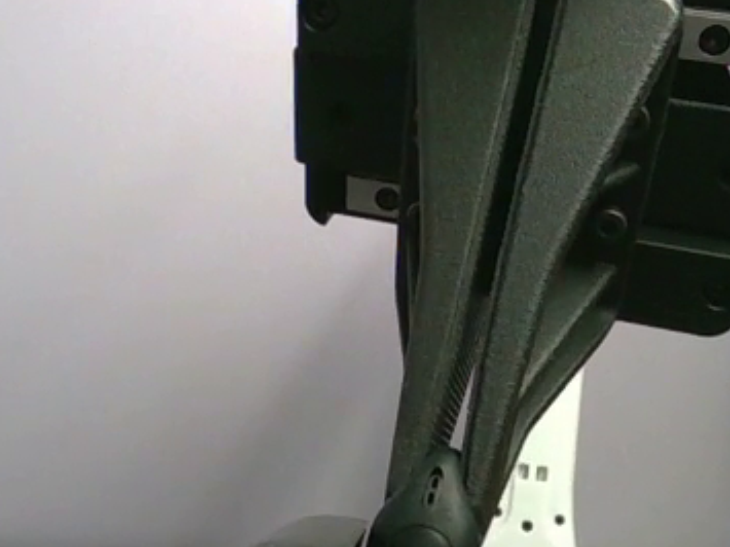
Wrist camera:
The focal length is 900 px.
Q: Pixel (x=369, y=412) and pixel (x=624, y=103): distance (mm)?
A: 685
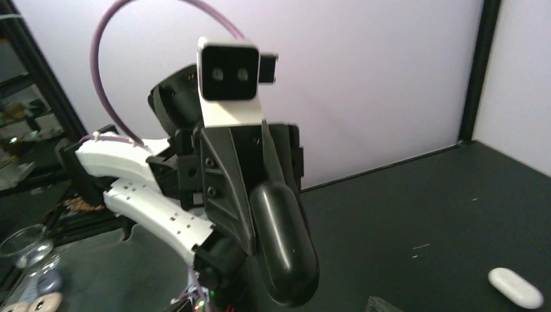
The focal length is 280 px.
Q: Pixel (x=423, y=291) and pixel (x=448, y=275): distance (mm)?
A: 60
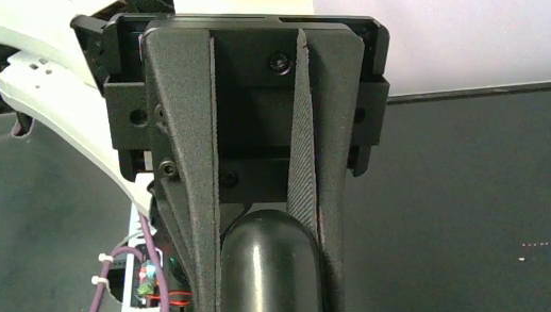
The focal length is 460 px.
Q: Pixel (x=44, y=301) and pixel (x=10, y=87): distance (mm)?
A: 222
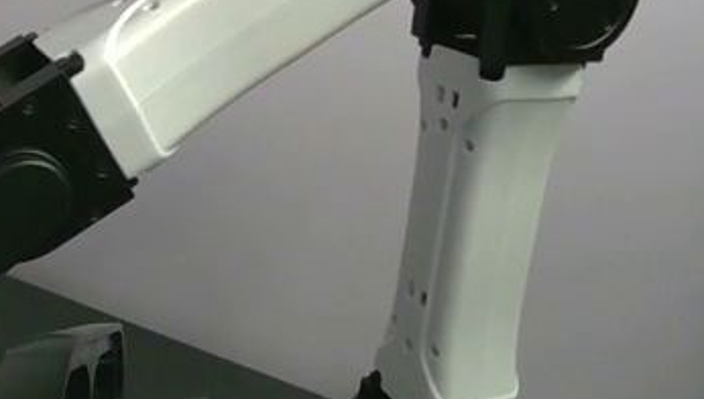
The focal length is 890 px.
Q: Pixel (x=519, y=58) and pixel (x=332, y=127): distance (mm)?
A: 422
